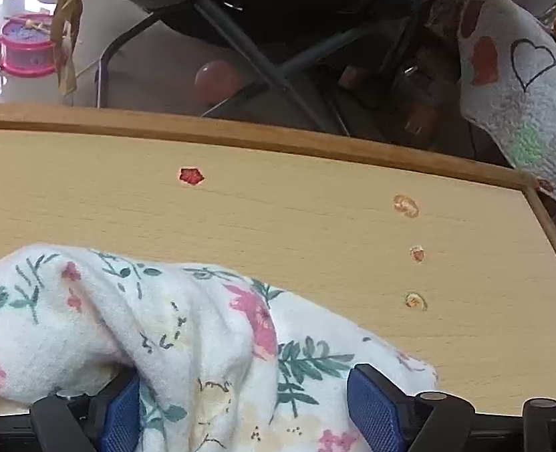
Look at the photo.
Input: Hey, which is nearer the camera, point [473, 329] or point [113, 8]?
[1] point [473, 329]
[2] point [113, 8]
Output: 1
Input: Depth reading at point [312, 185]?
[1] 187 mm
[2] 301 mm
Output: 2
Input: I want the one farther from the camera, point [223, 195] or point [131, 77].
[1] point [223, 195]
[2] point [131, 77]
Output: 2
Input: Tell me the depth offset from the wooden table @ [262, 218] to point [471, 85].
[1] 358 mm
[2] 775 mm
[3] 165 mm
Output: 2
